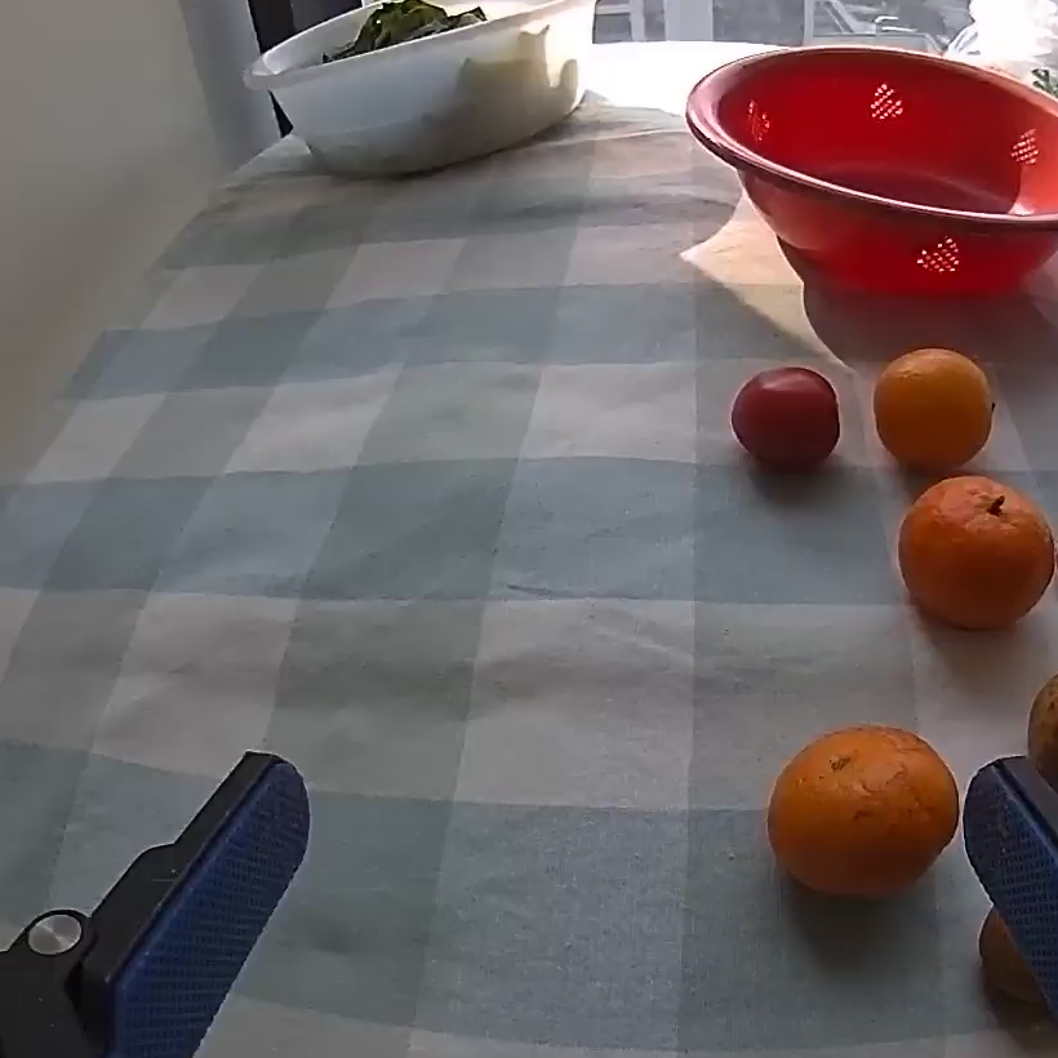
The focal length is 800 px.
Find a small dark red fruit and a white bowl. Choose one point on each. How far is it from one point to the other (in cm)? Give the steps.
Small dark red fruit: at (785, 410), depth ≈ 22.2 cm
White bowl: at (448, 97), depth ≈ 36.7 cm
Difference in the image plane ≈ 24.2 cm
Depth difference = 36.7 - 22.2 = 14.5 cm
Distance = √(difference in the image plane² + depth difference²) = √(24.2² + 14.5²) = 28.2 cm
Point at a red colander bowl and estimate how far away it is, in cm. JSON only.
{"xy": [899, 172], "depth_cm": 37.0}
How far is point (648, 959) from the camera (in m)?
0.15
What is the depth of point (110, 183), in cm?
41.0
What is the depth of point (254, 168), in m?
0.45
